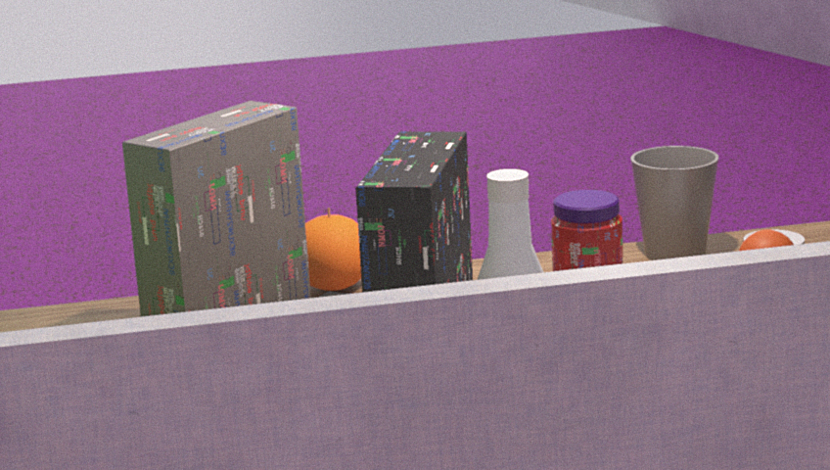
- Can you tell me whether the box located at (218,211) or the spot at pixel (516,181) is closer to the camera?
- the spot at pixel (516,181)
- Looking at this photo, what's the depth of the cup located at (674,199)?
- 6 ft
- how far behind the spot at pixel (363,354), depth-wise, is the spot at pixel (408,145)?
- 2 ft
- Identify the one closer to the camera: the spot at pixel (421,465) or the spot at pixel (291,178).
- the spot at pixel (421,465)
- how far away is the spot at pixel (229,165) from the camera in this shot
- 5 ft
- I want to know how far the spot at pixel (355,264) is from the camera.
- 6 ft
